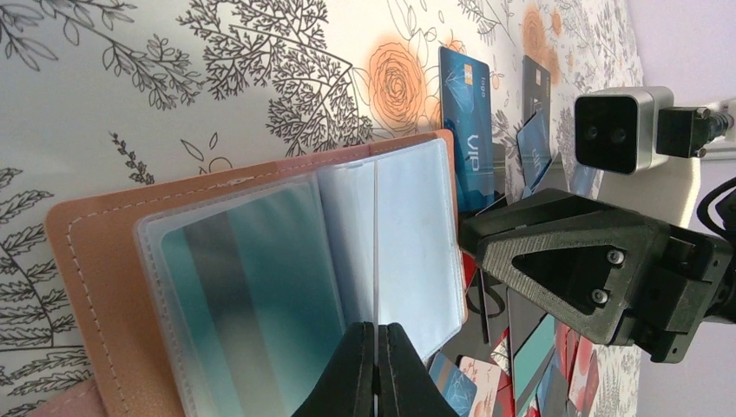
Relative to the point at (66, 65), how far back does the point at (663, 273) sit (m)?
Approx. 0.092 m
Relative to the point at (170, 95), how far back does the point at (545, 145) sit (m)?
Approx. 0.196 m
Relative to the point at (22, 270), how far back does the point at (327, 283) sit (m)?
Approx. 0.050 m
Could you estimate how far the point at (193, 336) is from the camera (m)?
Approx. 0.099 m
